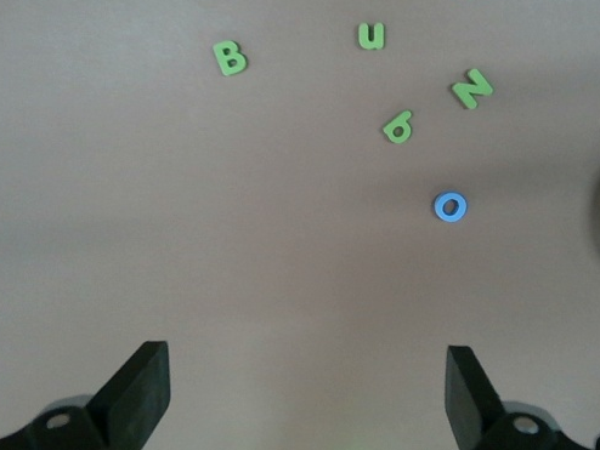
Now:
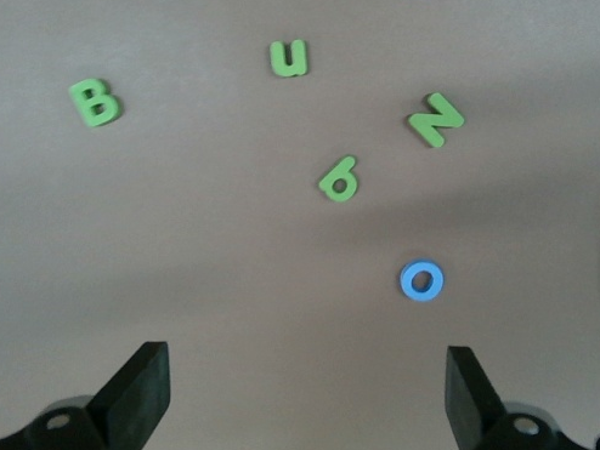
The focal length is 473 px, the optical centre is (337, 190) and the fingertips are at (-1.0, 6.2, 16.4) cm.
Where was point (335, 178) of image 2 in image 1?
[395, 126]
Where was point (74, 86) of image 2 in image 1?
[217, 45]
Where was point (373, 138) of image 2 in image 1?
[425, 99]
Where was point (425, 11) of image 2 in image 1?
[472, 8]
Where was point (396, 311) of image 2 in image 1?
[429, 227]
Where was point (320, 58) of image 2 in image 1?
[393, 37]
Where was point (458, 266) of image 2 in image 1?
[478, 198]
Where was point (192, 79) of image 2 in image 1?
[299, 46]
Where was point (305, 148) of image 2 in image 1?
[376, 102]
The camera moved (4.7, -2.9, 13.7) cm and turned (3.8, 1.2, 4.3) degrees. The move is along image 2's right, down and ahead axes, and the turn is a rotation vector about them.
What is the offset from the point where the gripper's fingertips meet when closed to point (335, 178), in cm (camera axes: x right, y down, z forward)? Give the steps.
Same point in image 1: (395, 126)
Lens distortion: small
Without the rotation = (395, 126) rotated by (-3.8, -1.2, -4.3) degrees = (381, 154)
Disparity in x = 381 - 335 = 46 px
Pixels from centre = 381 - 337 = 44 px
Depth = (focal length * move right - pixels from centre * move ahead) / disparity = (473 * 4.7 - 44 * 13.7) / 46 = (2223.1 - 602.8) / 46 = 1620.3 / 46 = 35.2 cm
Right of the camera = (x - centre x) * depth / focal length = (335 - 337) * 35.2 / 473 = -0.1 cm
Down from the camera = (y - centre y) * depth / focal length = (178 - 190) * 35.2 / 473 = -0.9 cm
Offset = (right, down, depth) - fingertips = (-0.1, -0.9, 35.2) - (-1.0, 6.2, 16.4) = (0.9, -7.1, 18.8) cm
Would the fingertips close on that exact spot? no
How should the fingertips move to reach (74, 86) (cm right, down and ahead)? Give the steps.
Same point in image 1: (217, 45)
Lens distortion: small
Without the rotation = (217, 45) rotated by (-3.8, -1.2, -4.3) degrees = (199, 88)
Disparity in x = 199 - 74 = 125 px
Pixels from centre = 199 - 337 = -138 px
Depth = (focal length * move right - pixels from centre * move ahead) / disparity = (473 * 4.7 - (-138) * 13.7) / 125 = (2223.1 - (-1890.6)) / 125 = 4113.7 / 125 = 32.9 cm
Right of the camera ≈ -18.5 cm
Down from the camera ≈ -7.3 cm
Offset = (right, down, depth) - fingertips = (-18.5, -7.3, 32.9) - (-1.0, 6.2, 16.4) = (-17.5, -13.5, 16.5) cm
Would the fingertips close on that exact spot? no
